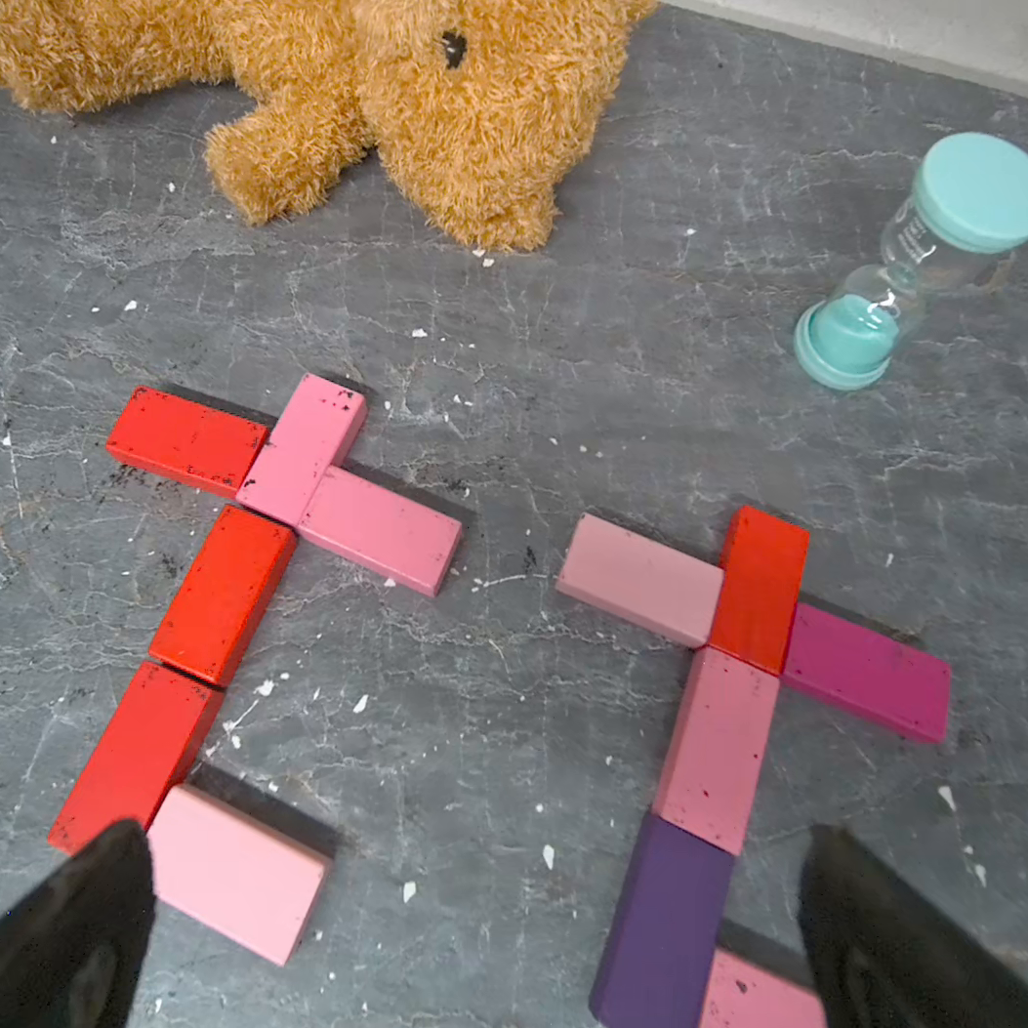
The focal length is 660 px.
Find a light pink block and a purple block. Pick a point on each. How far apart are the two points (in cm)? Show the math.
Light pink block: at (237, 875), depth: about 21.7 cm
Purple block: at (660, 948), depth: about 21.3 cm
Difference in the image plane: about 14.0 cm
Depth difference = 21.7 - 21.3 = 0.4 cm
Straight-line distance = sqrt(difference in the image plane^2 + depth difference^2) = sqrt(14.0^2 + 0.4^2) = 14.0 cm
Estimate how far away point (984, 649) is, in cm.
26.6
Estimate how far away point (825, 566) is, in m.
0.276
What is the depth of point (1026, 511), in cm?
28.9
